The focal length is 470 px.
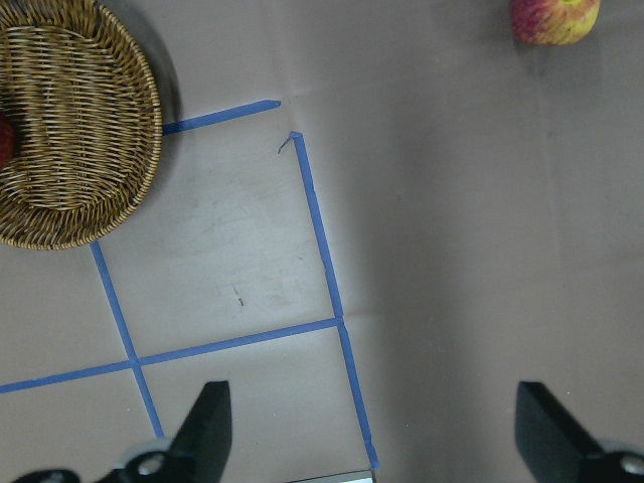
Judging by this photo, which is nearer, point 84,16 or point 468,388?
point 84,16

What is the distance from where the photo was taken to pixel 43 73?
0.454 m

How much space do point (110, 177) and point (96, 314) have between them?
15.7 cm

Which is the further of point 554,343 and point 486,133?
point 554,343

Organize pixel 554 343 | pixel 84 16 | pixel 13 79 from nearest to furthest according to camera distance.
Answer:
pixel 84 16, pixel 13 79, pixel 554 343

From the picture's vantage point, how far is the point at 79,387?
1.786ft

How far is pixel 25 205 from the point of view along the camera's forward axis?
48.3cm

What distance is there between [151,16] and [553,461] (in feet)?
1.575

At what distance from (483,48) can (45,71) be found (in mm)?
422

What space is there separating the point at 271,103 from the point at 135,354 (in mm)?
319

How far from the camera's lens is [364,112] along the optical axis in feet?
1.516

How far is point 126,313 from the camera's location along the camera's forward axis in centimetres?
52.0

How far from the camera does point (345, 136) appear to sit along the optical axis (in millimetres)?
469

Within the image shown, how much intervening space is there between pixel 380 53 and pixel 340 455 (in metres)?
0.451

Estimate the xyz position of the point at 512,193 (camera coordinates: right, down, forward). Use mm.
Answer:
(186, -48, 481)

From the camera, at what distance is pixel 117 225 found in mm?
454

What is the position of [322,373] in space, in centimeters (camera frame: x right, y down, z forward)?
(-0.9, 15.1, 53.5)

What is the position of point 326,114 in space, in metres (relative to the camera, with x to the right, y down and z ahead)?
(-0.004, -0.125, 0.463)

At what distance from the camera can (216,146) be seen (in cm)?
47.3

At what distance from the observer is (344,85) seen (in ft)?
1.496

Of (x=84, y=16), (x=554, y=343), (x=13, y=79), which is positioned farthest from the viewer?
(x=554, y=343)

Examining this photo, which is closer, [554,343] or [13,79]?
[13,79]

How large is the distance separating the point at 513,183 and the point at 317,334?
0.861ft
